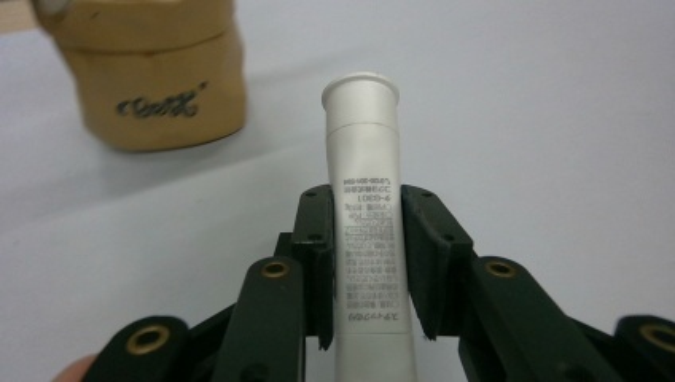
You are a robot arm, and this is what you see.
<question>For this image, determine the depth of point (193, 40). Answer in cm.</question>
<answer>13.6 cm</answer>
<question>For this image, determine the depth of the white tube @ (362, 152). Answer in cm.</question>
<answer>8.9 cm</answer>
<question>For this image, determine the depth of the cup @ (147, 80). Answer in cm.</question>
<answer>14.0 cm</answer>
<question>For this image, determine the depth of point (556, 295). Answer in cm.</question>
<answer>15.0 cm</answer>
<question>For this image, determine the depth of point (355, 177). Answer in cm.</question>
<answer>8.9 cm</answer>
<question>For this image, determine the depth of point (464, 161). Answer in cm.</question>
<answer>19.1 cm</answer>
